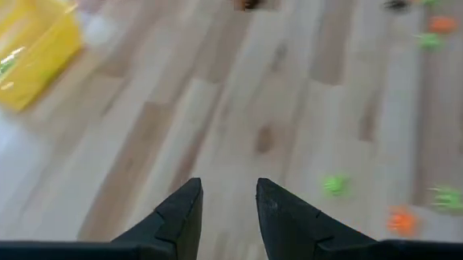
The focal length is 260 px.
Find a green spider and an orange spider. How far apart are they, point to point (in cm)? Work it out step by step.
Green spider: pixel (448, 197), depth ≈ 26.0 cm
Orange spider: pixel (402, 225), depth ≈ 25.2 cm
Difference across the image ≈ 5.9 cm
Depth difference = 26.0 - 25.2 = 0.8 cm
Total distance = √(difference across the image² + depth difference²) = √(5.9² + 0.8²) = 6.0 cm
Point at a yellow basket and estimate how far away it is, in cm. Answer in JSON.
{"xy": [16, 36], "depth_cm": 35.9}
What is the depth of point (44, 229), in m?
0.265
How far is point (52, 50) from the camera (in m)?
0.316
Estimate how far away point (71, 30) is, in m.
0.328
